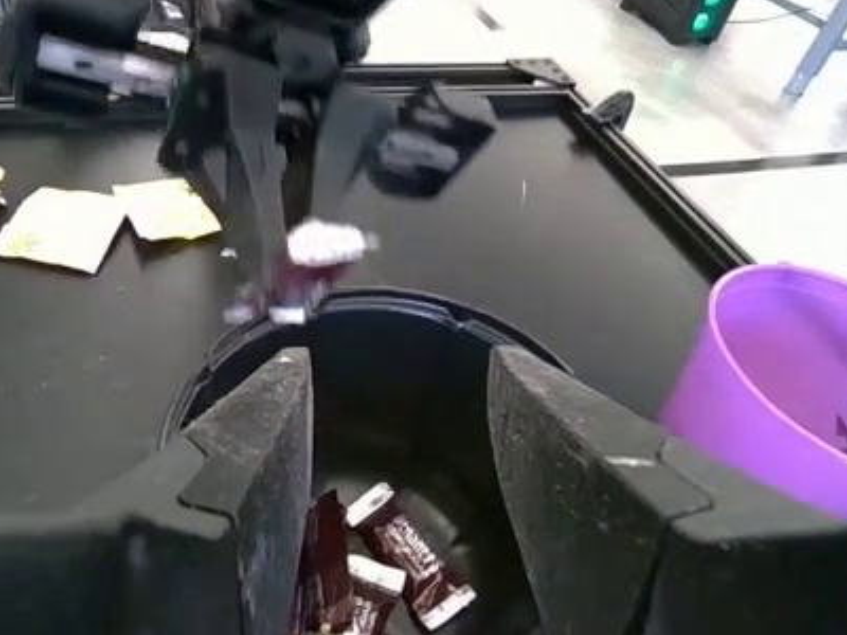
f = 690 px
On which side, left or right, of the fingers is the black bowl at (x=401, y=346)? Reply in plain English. The black bowl? right.
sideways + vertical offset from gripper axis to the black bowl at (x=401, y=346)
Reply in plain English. Move the gripper 2.2 cm to the right and 9.9 cm down.
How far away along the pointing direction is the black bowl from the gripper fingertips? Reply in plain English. Looks like 20.8 cm.
